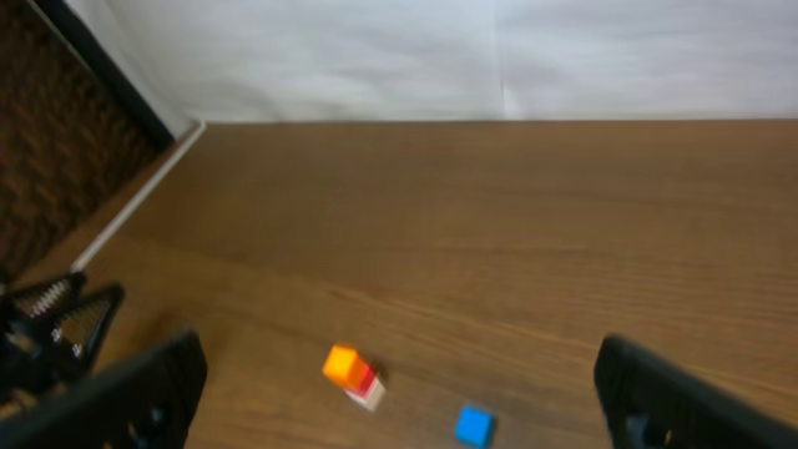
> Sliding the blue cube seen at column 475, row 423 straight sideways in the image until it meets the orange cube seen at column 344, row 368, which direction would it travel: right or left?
left
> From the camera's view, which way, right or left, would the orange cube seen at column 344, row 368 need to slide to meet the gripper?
right
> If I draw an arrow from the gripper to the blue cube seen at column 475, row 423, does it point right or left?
right
